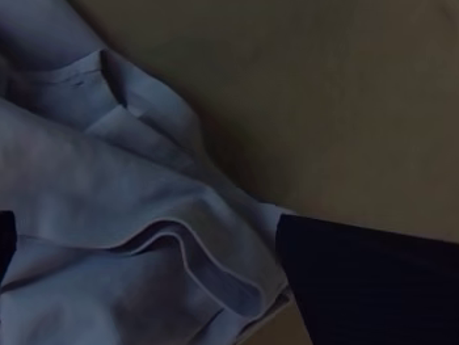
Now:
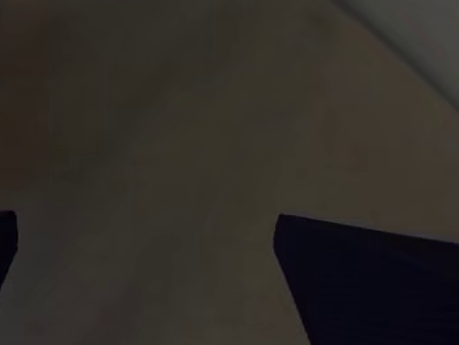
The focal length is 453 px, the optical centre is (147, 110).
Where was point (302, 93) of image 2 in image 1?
[413, 104]
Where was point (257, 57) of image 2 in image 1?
[370, 47]
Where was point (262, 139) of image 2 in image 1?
[357, 156]
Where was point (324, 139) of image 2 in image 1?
[426, 166]
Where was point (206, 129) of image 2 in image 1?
[293, 132]
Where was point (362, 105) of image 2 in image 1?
out of view
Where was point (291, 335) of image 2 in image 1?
out of view
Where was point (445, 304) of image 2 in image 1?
on the gripper
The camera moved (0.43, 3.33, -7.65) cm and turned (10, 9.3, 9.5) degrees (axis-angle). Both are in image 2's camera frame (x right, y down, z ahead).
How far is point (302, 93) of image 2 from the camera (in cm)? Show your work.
In image 1: (413, 104)
Lens distortion: too large to triangulate
Depth by eye ≈ 37.3 cm
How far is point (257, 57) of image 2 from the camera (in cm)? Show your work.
In image 1: (370, 47)
Lens distortion: too large to triangulate
Depth by eye ≈ 37.7 cm
